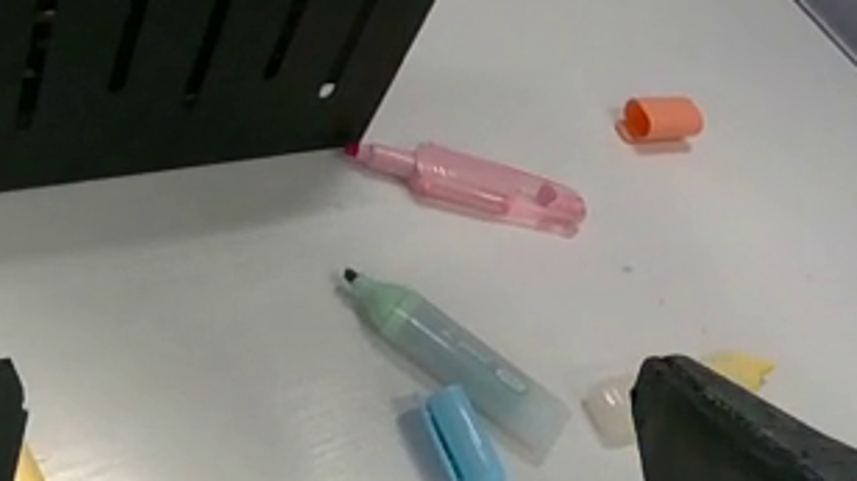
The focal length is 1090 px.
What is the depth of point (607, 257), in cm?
50.2
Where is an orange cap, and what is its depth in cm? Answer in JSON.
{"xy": [663, 120], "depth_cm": 55.7}
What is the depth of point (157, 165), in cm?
42.8
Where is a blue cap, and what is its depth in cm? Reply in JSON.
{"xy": [449, 446], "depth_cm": 38.8}
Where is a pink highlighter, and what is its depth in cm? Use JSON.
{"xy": [471, 184], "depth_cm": 48.6}
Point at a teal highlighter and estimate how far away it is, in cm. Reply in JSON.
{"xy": [449, 362], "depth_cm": 41.6}
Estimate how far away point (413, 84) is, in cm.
52.7
